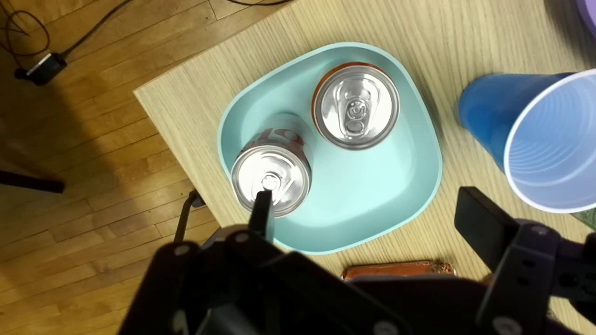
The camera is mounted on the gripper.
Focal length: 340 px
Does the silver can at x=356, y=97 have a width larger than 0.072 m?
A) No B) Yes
A) No

